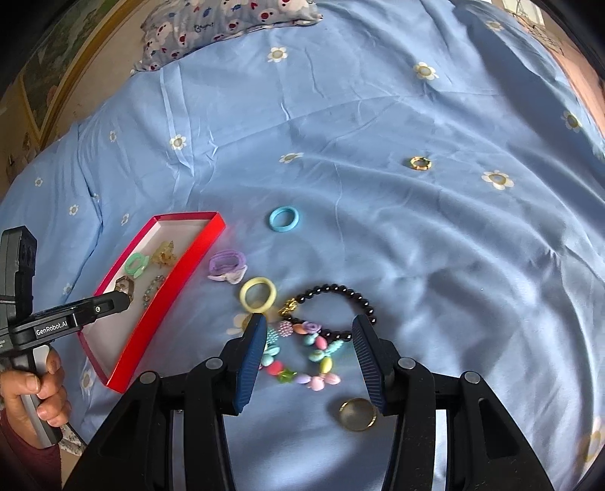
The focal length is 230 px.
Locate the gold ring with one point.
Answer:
[357, 415]

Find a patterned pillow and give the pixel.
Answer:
(226, 18)

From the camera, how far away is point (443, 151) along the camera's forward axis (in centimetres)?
27.6

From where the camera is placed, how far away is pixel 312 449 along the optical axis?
106 millimetres

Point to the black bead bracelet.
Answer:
(339, 302)

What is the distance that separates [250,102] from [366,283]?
0.49m

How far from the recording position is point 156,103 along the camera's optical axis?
1.394ft

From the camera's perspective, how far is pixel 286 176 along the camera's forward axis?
1.122 feet

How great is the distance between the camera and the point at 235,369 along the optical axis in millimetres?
75

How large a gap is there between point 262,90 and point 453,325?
552 mm

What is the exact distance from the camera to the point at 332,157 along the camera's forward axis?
33.9 centimetres

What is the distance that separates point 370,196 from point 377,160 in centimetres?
10.0

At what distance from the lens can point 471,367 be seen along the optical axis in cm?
10.6

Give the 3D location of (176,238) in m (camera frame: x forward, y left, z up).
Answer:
(0.354, 0.225, 0.036)

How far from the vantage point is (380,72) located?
0.34 m

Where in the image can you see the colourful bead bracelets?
(302, 355)

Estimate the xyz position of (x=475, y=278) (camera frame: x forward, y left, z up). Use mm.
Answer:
(144, -128, -14)

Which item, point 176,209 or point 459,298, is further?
point 176,209

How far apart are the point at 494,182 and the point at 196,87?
2.142 feet

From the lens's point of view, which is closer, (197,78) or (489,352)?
(489,352)

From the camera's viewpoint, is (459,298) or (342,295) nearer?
(459,298)
